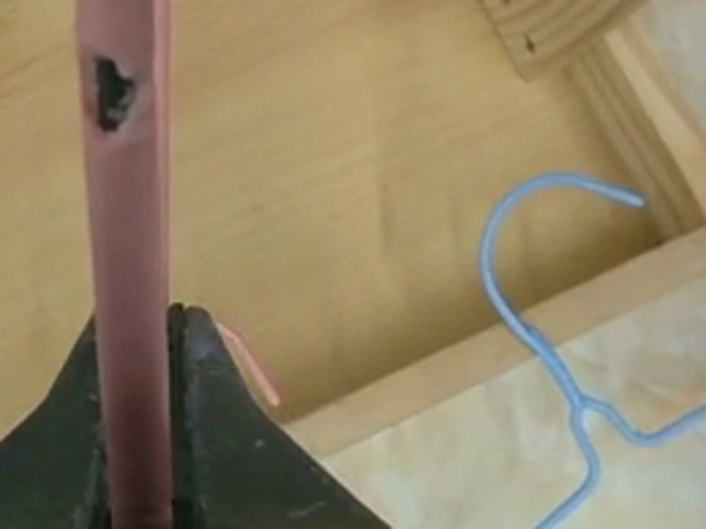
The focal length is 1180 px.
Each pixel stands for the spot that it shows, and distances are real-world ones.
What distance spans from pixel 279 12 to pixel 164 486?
0.418m

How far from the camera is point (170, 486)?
9.0cm

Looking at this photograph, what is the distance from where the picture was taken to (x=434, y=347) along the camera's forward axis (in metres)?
0.475

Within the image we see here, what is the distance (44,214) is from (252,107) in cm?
9.5

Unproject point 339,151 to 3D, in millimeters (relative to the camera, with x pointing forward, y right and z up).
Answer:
(484, -7, 46)

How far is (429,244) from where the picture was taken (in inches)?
18.98

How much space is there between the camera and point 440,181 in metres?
0.486

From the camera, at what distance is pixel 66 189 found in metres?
0.468

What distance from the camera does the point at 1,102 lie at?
469mm

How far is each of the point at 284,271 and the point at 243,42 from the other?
97 millimetres

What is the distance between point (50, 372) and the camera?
455 millimetres

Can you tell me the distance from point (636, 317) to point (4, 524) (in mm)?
434

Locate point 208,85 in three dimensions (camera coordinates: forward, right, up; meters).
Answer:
(0.482, -0.060, 0.074)

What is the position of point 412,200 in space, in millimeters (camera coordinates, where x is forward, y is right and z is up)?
(484, 22, 26)

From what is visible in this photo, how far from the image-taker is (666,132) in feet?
1.483

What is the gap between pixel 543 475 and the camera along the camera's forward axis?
48.0 cm

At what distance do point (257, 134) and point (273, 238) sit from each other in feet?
0.142
